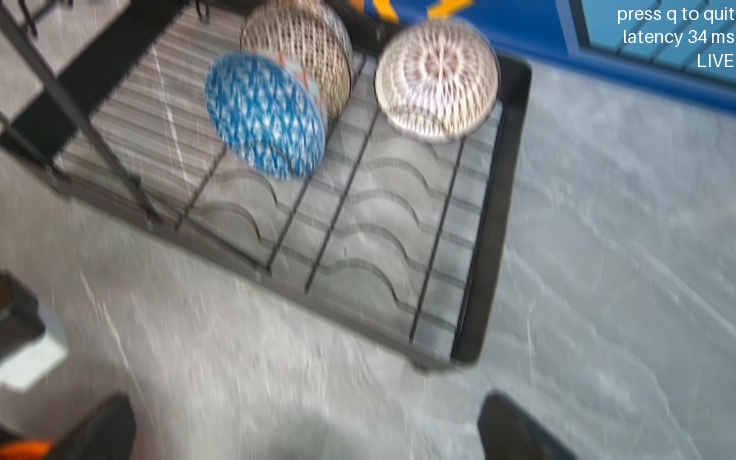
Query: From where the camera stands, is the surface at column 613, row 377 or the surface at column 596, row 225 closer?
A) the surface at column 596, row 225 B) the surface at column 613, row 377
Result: B) the surface at column 613, row 377
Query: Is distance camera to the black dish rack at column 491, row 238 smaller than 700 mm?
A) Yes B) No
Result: A) Yes
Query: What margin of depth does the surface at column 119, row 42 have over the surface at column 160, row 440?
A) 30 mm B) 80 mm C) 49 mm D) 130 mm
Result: B) 80 mm
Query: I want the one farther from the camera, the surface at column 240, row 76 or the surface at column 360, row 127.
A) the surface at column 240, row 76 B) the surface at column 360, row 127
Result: B) the surface at column 360, row 127
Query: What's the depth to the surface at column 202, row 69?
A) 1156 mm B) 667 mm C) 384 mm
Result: C) 384 mm
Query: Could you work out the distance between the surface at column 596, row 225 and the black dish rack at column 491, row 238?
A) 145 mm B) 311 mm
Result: A) 145 mm
